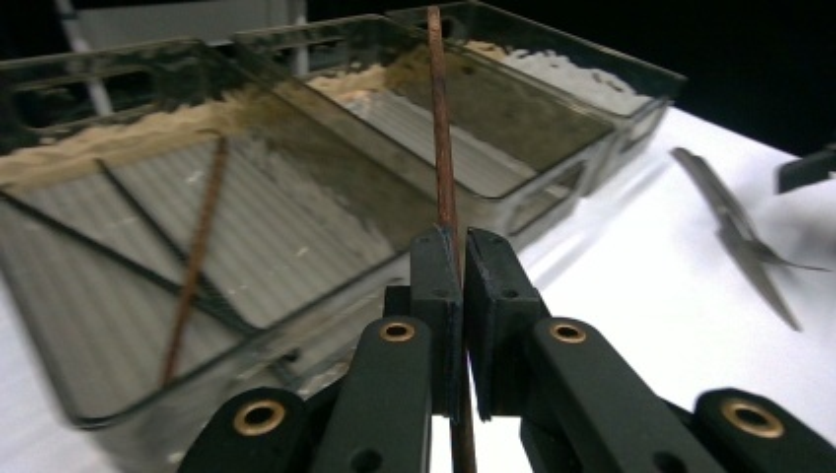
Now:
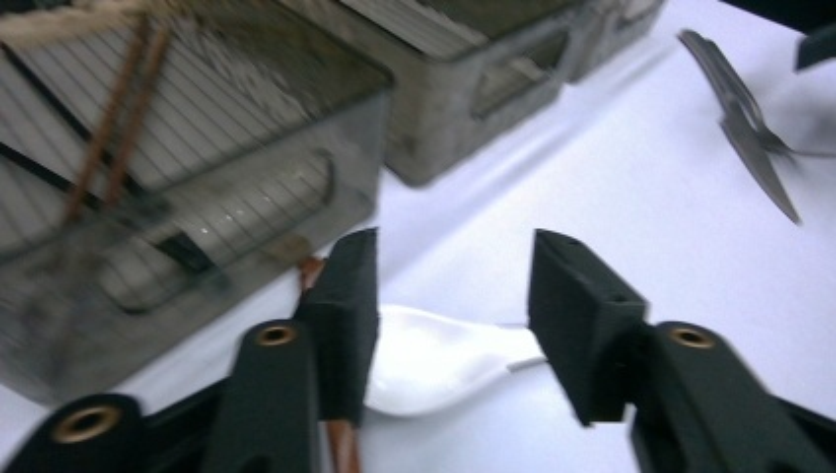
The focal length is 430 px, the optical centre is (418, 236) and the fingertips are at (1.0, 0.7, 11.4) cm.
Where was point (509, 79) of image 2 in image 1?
[539, 200]
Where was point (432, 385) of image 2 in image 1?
out of view
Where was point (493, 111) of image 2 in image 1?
[524, 229]
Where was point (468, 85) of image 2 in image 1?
[507, 214]
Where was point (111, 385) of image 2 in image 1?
out of view
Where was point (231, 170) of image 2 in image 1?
[326, 306]
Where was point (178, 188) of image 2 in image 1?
[285, 324]
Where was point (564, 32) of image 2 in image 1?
[582, 163]
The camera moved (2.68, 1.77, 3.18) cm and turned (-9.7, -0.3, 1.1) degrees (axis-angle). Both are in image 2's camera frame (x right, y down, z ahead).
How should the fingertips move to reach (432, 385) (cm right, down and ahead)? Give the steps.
In image 1: out of view, so can't triangulate
Estimated depth ≈ 16.6 cm
Right of the camera = (x - centre x) · depth / focal length = (432 - 418) · 16.6 / 430 = 0.5 cm
Down from the camera = (y - centre y) · depth / focal length = (385 - 236) · 16.6 / 430 = 5.8 cm
From the fingertips = (right, down, depth) - fingertips = (0.5, 5.8, 16.6) - (1.0, 0.7, 11.4) = (-0.5, 5.1, 5.2) cm
Would the fingertips close on that exact spot? no
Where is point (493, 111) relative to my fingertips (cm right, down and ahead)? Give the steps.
In image 1: (524, 229)
Lens distortion: small
With the camera's turn undone = (524, 229) rotated by (9.7, 0.3, -1.1) degrees = (527, 153)
Parallax in y = 153 - 111 = 42 px
Pixels from centre = 153 - 236 = -83 px
Depth = (focal length · move down - pixels from centre · move ahead) / parallax = (430 · 1.77 - (-83) · 3.18) / 42 = (761.1 - (-263.94)) / 42 = 1025.04 / 42 = 24.4 cm
Right of the camera = (x - centre x) · depth / focal length = (493 - 418) · 24.4 / 430 = 4.3 cm
Down from the camera = (y - centre y) · depth / focal length = (111 - 236) · 24.4 / 430 = -7.1 cm
From the fingertips = (right, down, depth) - fingertips = (4.3, -7.1, 24.4) - (1.0, 0.7, 11.4) = (3.3, -7.8, 13.0) cm
Would the fingertips close on that exact spot? no
